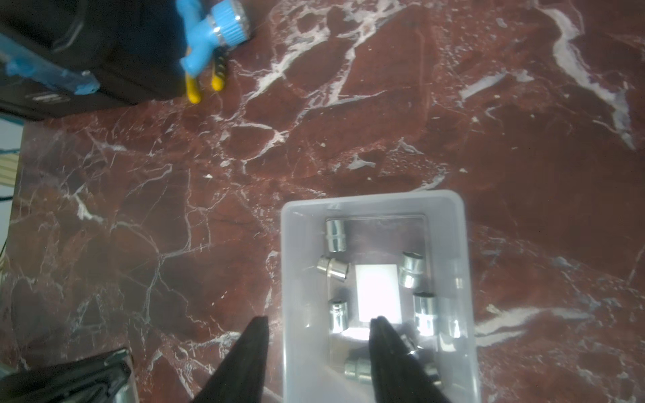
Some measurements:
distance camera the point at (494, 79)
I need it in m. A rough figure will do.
Depth: 0.18 meters.
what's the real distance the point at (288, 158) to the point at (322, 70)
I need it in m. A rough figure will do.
The distance is about 0.09 meters.
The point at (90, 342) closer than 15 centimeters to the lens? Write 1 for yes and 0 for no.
0
